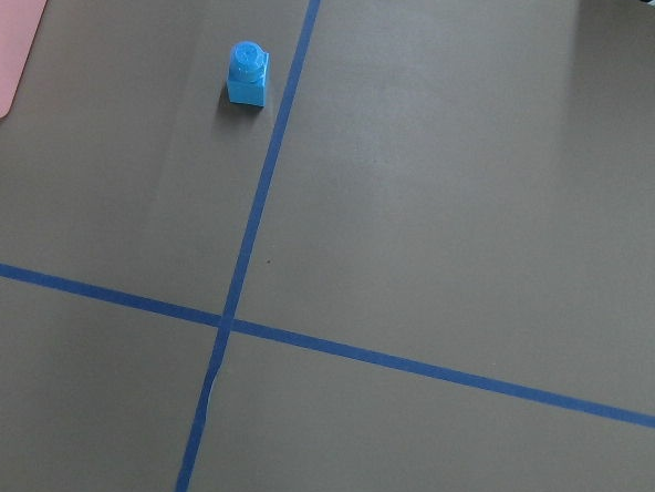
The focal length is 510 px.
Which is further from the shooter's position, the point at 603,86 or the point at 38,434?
the point at 603,86

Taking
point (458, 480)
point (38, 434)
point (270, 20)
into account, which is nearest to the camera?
point (38, 434)

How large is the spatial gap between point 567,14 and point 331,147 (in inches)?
10.86

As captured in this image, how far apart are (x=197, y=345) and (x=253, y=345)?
4.5cm

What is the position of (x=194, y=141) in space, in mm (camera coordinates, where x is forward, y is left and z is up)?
(441, 116, 91)

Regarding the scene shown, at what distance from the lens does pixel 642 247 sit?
0.47 metres

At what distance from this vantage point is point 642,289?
0.46m

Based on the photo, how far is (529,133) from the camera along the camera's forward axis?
47.7 cm

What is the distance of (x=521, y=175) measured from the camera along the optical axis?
1.538ft

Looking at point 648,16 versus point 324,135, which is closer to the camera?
point 324,135

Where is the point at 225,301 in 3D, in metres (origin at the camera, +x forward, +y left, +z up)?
(0.421, 0.084, -0.046)

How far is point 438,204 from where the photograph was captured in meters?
0.46

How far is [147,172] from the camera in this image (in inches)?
16.99

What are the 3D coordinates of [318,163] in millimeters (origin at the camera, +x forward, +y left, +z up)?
(450, 8, 73)

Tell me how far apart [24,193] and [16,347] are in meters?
0.12

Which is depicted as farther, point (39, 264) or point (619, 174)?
point (619, 174)

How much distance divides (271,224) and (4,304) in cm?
22.0

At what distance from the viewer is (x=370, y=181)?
45.2cm

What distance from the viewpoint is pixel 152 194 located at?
0.43m

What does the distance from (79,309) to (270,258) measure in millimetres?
158

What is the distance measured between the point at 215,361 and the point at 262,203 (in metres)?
0.14

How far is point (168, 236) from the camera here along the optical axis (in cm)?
42.4

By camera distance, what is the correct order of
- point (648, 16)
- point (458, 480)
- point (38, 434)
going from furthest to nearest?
point (648, 16) > point (458, 480) > point (38, 434)
